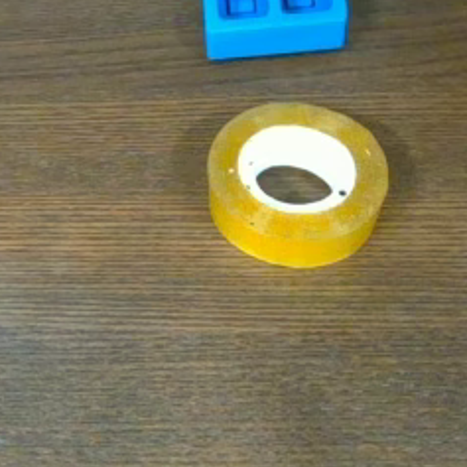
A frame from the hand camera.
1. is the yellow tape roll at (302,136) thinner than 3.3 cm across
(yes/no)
No.
